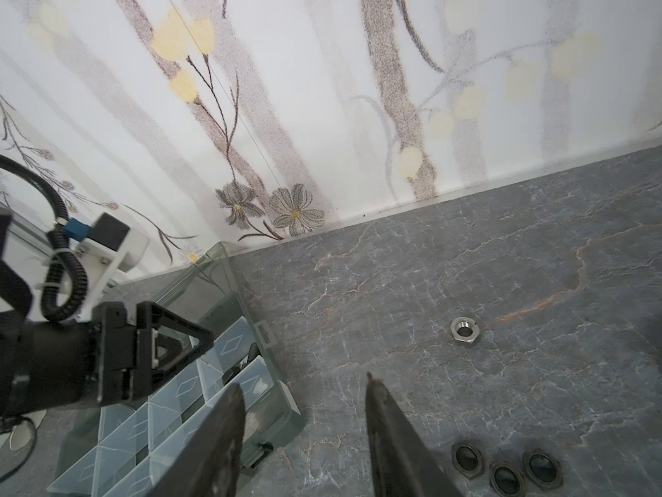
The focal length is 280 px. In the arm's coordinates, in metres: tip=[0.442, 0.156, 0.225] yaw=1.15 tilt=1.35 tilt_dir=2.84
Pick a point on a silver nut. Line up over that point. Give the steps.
Silver nut: pixel (464, 330)
Where the gripper would land: below the image
Offset right in the image ≈ 0.076 m
Offset up in the image ≈ 0.116 m
Image right, in the arm's axes = (cos(yaw), sin(yaw)) = (cos(1.15), sin(1.15)) = (0.408, 0.913)
Image up, in the arm's axes = (-sin(yaw), cos(yaw)) = (-0.913, 0.408)
Move = offset right × image right + offset up × image up = 0.076 × (0.408, 0.913) + 0.116 × (-0.913, 0.408) = (-0.075, 0.117) m
Target = tip + move = (0.442, 0.156) + (-0.075, 0.117) = (0.367, 0.273) m
Length of the move = √((-0.075)² + 0.117²) = 0.139 m
Lined up before the move (within 0.02 m)? 0.139 ≥ 0.02, so no
